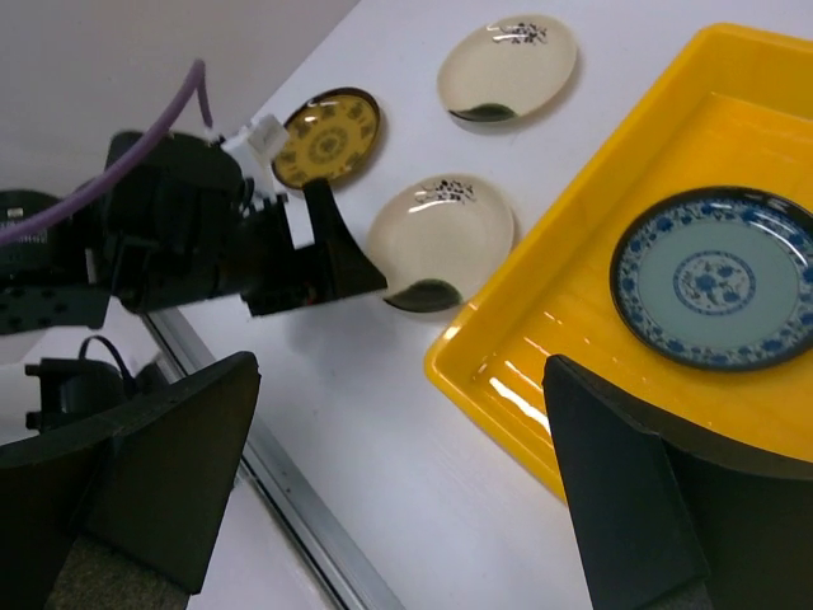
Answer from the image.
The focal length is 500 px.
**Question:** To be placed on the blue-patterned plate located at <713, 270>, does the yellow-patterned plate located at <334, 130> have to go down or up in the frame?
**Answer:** down

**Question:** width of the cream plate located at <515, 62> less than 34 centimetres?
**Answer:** yes

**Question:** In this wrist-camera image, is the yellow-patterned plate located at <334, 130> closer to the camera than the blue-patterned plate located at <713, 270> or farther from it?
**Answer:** farther

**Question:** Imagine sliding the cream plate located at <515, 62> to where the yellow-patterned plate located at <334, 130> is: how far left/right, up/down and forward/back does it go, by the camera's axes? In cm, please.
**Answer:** left by 20.8, down by 5.1, forward by 6.9

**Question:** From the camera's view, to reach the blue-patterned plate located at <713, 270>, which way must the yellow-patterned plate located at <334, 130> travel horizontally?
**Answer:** right

